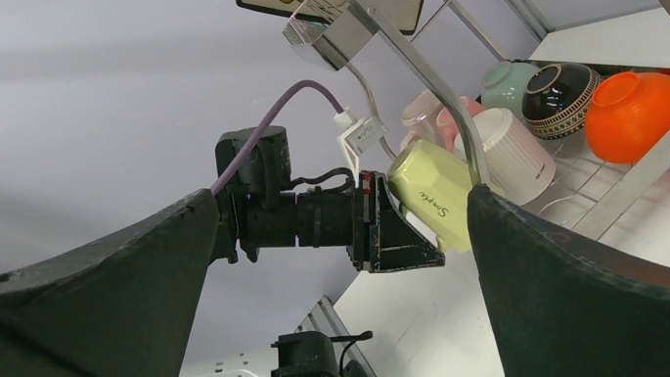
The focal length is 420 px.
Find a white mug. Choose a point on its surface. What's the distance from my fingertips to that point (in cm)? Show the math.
Where the fingertips would meet: pixel (341, 196), depth ≈ 14.9 cm
White mug: pixel (518, 159), depth ≈ 48.1 cm
Forward = object depth - fingertip depth = 48.1 - 14.9 = 33.2 cm
Right of the fingertips ≈ 20.0 cm
Down from the fingertips ≈ -0.2 cm
Distance = √(forward² + right² + down²) = √(33.2² + 20.0² + (-0.2)²) = 38.8 cm
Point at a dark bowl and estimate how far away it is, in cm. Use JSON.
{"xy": [561, 85], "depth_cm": 52.6}
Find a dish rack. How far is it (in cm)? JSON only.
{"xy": [607, 193], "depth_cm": 39.4}
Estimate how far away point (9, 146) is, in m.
0.655
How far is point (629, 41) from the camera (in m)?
0.663
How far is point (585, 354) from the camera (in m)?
0.077
